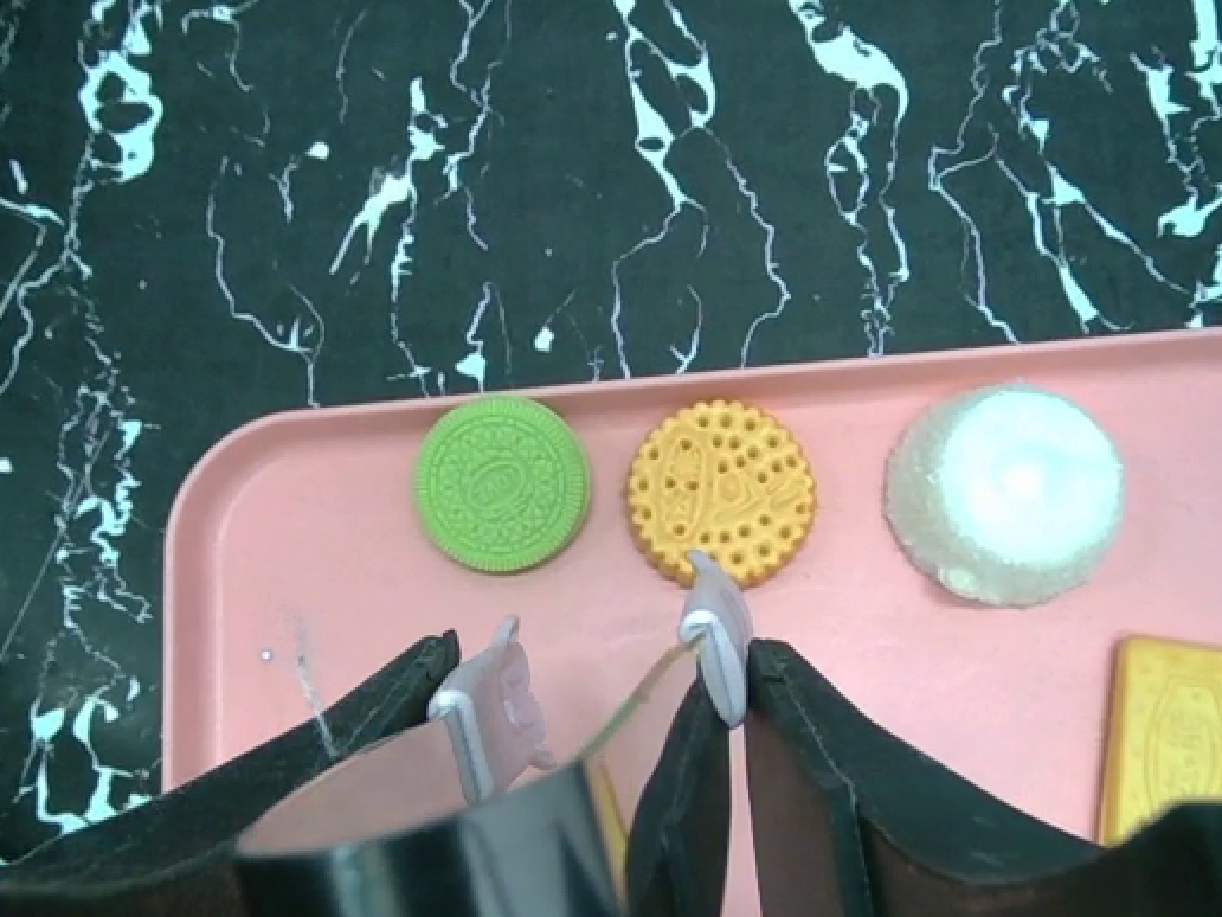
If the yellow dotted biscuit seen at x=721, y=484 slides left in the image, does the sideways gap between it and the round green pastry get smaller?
Yes
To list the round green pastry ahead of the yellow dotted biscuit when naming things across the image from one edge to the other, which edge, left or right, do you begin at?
Left
